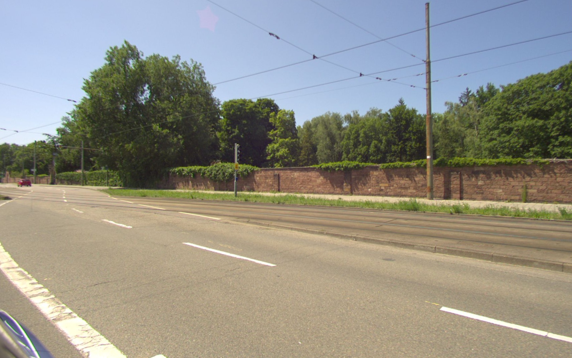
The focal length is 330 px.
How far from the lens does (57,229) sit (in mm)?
9963

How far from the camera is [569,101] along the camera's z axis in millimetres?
42978

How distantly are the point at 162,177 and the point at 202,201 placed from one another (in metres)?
20.9

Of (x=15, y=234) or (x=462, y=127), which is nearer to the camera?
(x=15, y=234)

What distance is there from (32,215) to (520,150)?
53893mm

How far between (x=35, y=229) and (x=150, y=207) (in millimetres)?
7180

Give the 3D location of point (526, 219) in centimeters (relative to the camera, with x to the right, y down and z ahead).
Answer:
(809, 133, 1114)

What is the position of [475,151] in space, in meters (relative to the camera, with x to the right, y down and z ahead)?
(36.23, -5.14, 63.23)

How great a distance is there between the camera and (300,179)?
2574 cm

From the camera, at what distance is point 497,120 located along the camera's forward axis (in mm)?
49779

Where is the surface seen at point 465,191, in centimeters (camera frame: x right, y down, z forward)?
(970, 66, 1786)

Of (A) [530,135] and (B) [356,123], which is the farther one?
(B) [356,123]

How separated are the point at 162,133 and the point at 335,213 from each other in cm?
3061

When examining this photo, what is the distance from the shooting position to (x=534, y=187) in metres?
15.8

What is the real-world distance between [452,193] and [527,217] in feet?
22.9

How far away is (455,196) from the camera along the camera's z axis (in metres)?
18.1

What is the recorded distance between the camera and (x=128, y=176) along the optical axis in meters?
43.9

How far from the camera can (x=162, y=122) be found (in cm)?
4056

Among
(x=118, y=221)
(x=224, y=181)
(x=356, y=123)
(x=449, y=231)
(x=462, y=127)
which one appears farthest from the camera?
(x=356, y=123)

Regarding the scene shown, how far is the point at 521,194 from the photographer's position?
53.2ft

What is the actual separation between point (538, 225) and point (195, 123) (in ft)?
127

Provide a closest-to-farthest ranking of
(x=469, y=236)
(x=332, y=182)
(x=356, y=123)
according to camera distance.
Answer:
(x=469, y=236) < (x=332, y=182) < (x=356, y=123)

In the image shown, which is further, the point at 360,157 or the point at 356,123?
the point at 356,123
